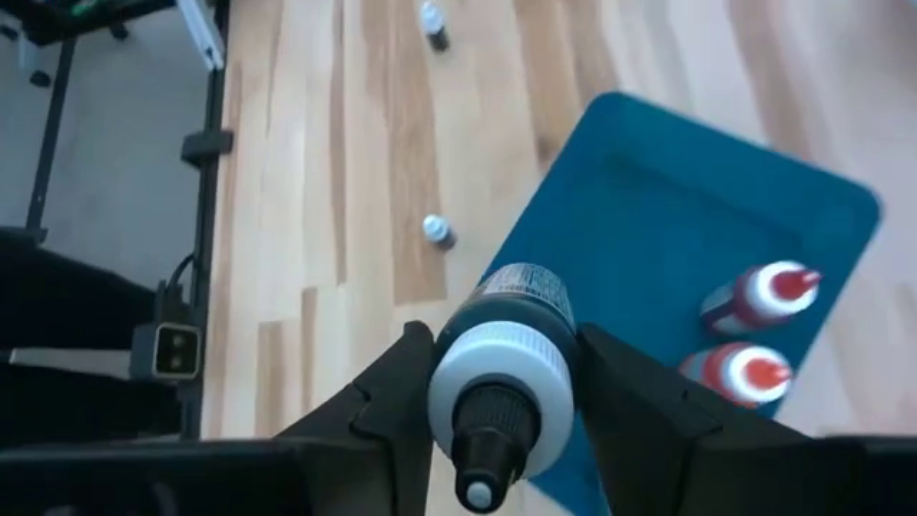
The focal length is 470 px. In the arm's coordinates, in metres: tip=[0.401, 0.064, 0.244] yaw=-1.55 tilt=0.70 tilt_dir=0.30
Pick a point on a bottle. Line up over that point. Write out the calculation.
Bottle: at (771, 293)
Spot straight below the gripper: (505, 340)
Gap right in the picture ≈ 0.119 m
Gap up in the picture ≈ 0.042 m
Picture right, in the arm's axes = (cos(yaw), sin(yaw)) = (cos(-1.55), sin(-1.55)) = (0.021, -1.000)
Picture up, in the arm's axes = (-sin(yaw), cos(yaw)) = (1.000, 0.021)
Move = gap right * picture right + gap up * picture up = 0.119 * (0.021, -1.000) + 0.042 * (1.000, 0.021) = (0.044, -0.118) m
Goal = tip + move = (0.401, 0.064) + (0.044, -0.118) = (0.445, -0.054) m
Distance to move = sqrt(0.044^2 + (-0.118)^2) = 0.126 m
Lined up before moving (within 0.02 m)? 0.126 >= 0.02, so no
